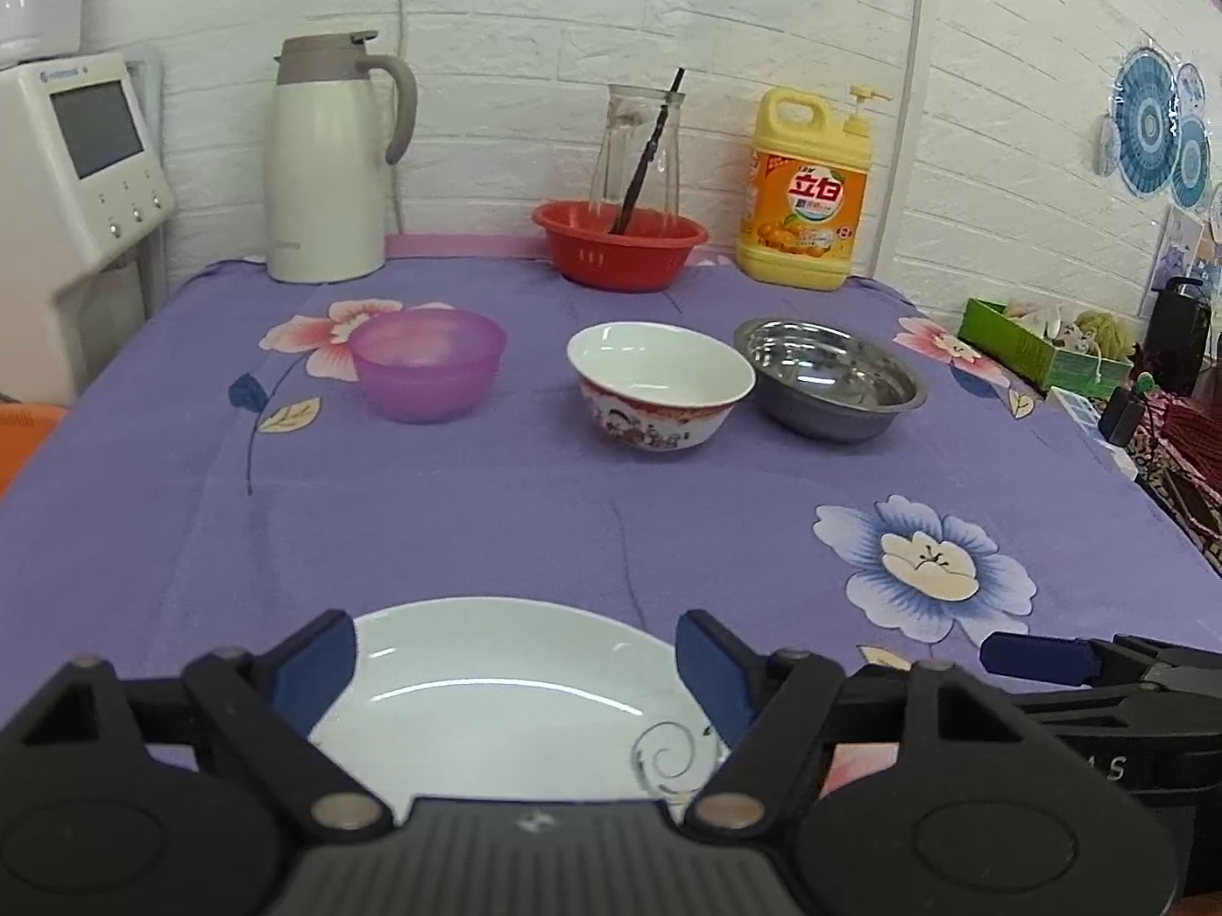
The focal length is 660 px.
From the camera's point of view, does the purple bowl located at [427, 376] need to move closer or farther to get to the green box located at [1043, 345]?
farther
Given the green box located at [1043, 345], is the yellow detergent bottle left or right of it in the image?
left
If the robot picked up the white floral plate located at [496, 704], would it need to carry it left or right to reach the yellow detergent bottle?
right
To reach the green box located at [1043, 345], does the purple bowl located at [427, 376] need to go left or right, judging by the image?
right
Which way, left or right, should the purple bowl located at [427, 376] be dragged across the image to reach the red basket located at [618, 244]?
right
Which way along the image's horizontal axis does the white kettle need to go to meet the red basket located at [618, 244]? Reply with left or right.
right
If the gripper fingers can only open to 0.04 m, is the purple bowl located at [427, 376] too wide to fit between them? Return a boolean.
True
